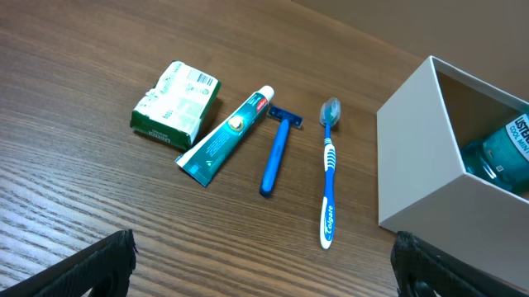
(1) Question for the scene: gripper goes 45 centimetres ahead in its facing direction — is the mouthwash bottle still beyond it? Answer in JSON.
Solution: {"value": false}
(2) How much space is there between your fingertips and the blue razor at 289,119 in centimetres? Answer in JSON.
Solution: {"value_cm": 22.8}
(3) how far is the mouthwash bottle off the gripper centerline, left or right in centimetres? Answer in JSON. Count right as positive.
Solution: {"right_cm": 27.9}
